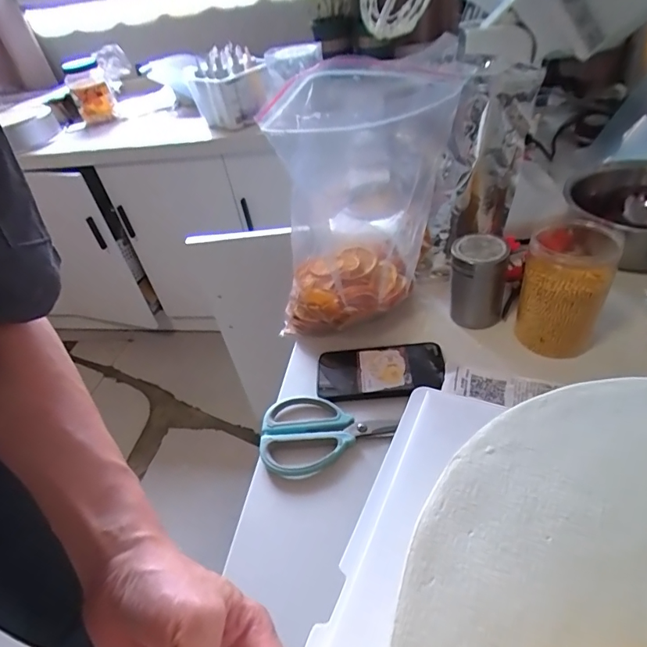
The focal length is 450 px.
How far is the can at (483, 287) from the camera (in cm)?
55.7
